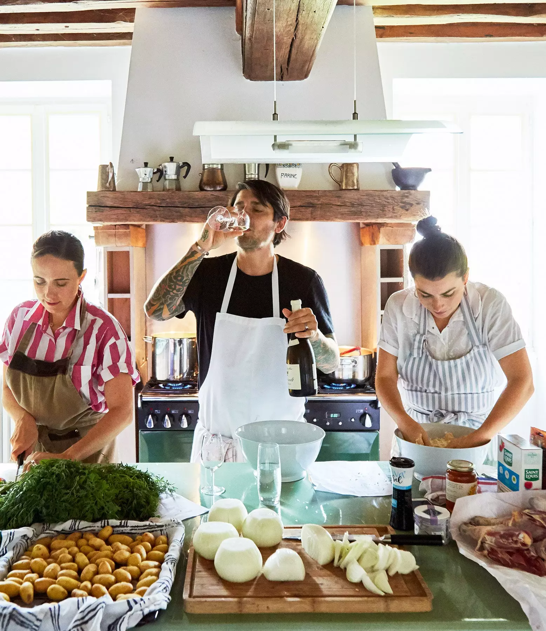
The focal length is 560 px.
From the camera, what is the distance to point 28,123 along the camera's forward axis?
432 cm

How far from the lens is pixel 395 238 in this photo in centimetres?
378

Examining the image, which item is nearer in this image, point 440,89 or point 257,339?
point 257,339

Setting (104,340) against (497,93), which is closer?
(104,340)

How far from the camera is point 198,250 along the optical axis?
7.33 feet

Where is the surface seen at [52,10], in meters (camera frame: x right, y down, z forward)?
(-1.36, -1.89, 3.47)

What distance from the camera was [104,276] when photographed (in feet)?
12.4

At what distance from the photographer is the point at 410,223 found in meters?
3.76

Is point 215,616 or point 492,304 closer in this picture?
point 215,616

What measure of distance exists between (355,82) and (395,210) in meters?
0.80

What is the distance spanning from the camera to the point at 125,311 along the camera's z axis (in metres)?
3.93

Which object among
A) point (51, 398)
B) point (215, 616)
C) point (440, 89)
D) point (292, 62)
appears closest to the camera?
point (215, 616)

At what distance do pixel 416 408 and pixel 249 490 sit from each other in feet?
2.78

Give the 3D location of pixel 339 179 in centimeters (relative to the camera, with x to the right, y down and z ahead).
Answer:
(43, -89, 368)

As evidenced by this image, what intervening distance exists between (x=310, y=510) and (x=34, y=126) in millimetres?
3916

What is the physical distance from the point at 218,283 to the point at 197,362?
1.23 metres

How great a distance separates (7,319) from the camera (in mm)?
2023

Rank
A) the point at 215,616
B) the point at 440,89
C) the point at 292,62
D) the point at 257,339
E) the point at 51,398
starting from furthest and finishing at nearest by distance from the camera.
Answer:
the point at 440,89 > the point at 292,62 > the point at 257,339 > the point at 51,398 > the point at 215,616

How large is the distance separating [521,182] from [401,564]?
397 cm

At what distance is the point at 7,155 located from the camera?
4328 mm

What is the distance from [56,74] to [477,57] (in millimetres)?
2984

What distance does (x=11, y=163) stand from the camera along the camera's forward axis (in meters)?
4.33

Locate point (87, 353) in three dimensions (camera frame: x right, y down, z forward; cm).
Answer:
(-65, 13, 196)
